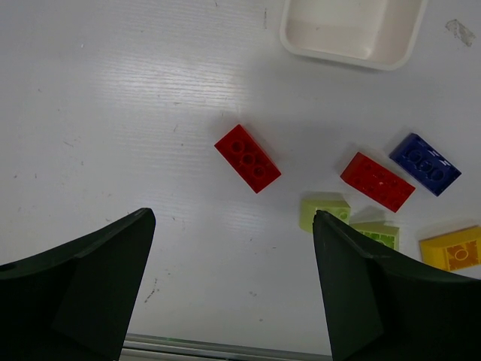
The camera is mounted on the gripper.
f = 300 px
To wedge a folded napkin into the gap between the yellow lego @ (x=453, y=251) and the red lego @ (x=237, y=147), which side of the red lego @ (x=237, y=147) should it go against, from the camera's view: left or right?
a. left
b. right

b

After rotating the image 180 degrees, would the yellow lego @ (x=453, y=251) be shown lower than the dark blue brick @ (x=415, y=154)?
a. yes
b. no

b

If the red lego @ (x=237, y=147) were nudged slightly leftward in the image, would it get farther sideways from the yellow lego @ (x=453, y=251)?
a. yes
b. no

a

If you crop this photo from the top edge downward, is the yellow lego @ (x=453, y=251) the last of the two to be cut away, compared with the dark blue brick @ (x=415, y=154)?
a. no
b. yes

b

